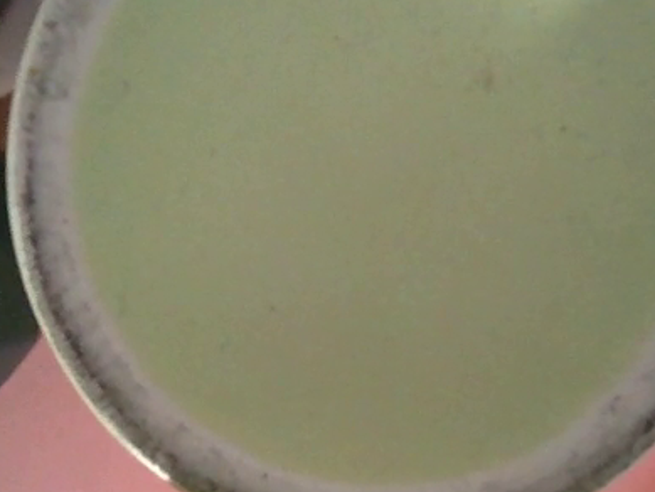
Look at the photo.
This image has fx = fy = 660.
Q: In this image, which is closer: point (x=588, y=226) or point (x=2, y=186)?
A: point (x=588, y=226)
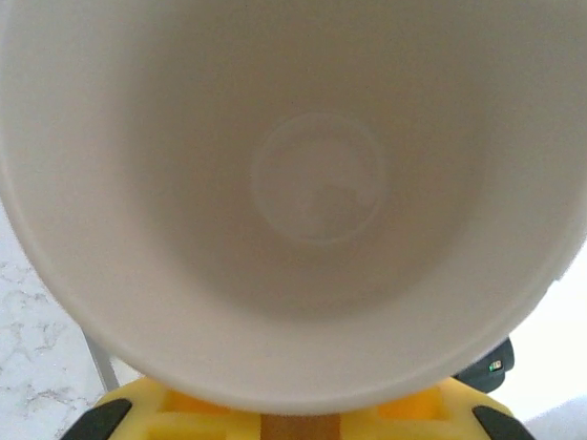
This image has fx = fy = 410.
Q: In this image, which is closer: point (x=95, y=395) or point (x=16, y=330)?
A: point (x=16, y=330)
